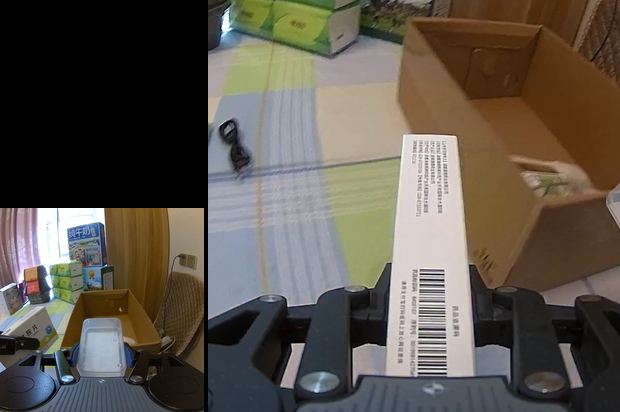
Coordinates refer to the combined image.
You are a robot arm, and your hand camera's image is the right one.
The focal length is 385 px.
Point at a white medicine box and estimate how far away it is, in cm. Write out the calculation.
Pixel: (433, 243)
Opposite edges: (392, 254), (467, 256)
Span in the image = √((467 − 392)² + (256 − 254)²) = 75 px
Real span ≈ 2.4 cm
Distance from the camera = focal length × real span ÷ span in the image = 385 × 2.4 ÷ 75 = 12.3 cm
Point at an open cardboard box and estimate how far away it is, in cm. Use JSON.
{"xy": [543, 140], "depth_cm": 54.0}
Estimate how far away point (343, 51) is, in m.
0.647
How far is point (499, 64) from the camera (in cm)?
55.5
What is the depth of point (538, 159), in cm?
50.5
